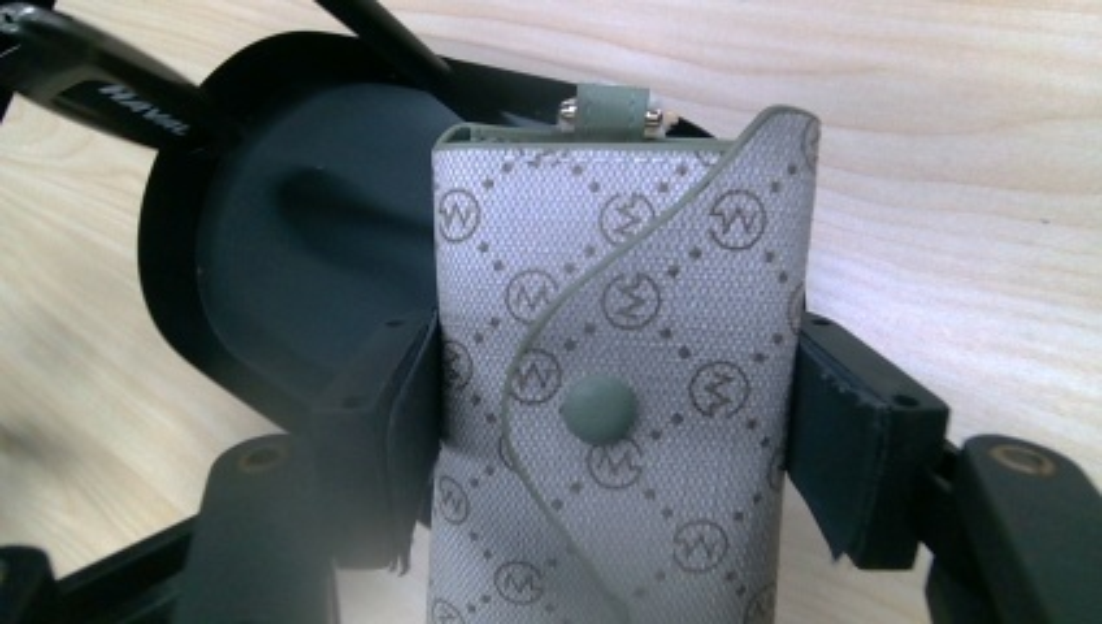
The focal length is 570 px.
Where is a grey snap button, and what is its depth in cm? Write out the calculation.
Location: (599, 406)
Edge pixels: (562, 412), (635, 412)
Apparent size = 635 - 562 = 73 px
Physical size ≈ 1.0 cm
Depth = focal length × physical size / apparent size = 570 × 1.0 / 73 = 7.8 cm
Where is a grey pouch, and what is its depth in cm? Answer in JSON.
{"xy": [619, 378], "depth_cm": 7.8}
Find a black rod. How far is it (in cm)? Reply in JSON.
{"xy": [105, 87], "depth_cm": 20.3}
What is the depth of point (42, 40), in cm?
17.9
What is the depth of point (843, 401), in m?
0.073
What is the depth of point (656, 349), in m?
0.077
